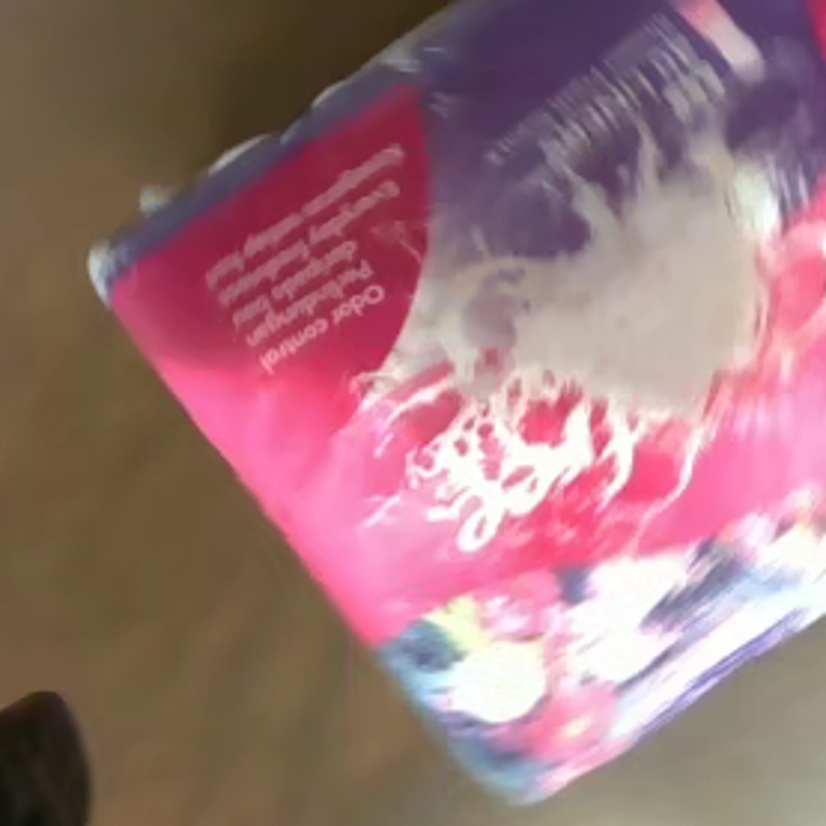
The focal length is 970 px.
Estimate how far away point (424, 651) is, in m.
0.137
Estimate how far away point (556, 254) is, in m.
0.128
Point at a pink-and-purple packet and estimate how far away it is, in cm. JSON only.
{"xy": [597, 329], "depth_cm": 12.9}
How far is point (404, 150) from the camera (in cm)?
12.8
